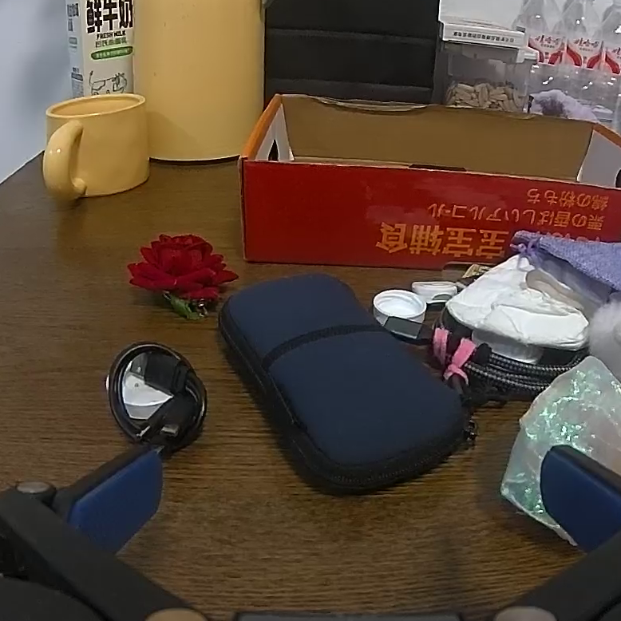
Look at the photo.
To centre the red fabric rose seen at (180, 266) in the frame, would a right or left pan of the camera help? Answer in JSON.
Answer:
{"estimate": "left"}
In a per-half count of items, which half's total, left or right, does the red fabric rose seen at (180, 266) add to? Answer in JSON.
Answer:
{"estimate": "left"}
